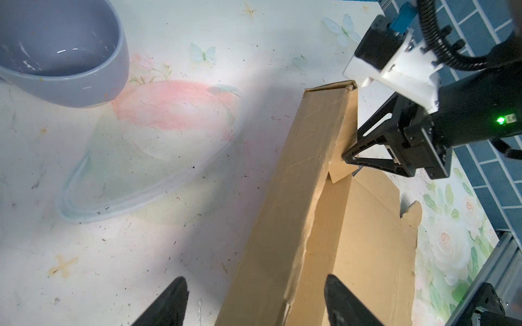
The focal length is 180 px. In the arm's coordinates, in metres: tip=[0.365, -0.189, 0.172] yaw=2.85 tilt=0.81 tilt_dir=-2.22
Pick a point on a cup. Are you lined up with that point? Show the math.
Cup: at (71, 84)
Spot straight below the gripper: (209, 254)
Gap right in the picture ≈ -0.141 m
Gap up in the picture ≈ 0.147 m
Picture right, in the arm's axes = (cos(yaw), sin(yaw)) = (cos(2.85), sin(2.85)) = (-0.958, 0.287)
Picture up, in the arm's axes = (-sin(yaw), cos(yaw)) = (-0.287, -0.958)
Move = gap right × picture right + gap up × picture up = -0.141 × (-0.958, 0.287) + 0.147 × (-0.287, -0.958) = (0.093, -0.181) m
New position = tip + move = (0.365, -0.189) + (0.093, -0.181) = (0.458, -0.370) m
Distance to move = √(0.093² + (-0.181)²) = 0.203 m
Lined up (within 0.02 m)? 0.203 ≥ 0.02, so no
